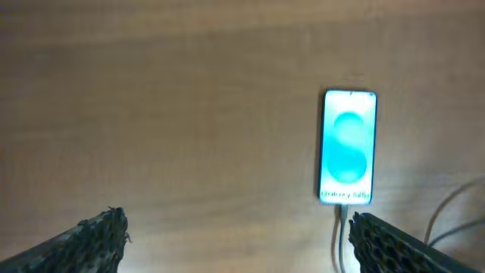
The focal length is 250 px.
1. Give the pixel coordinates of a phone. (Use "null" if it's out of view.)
(348, 148)
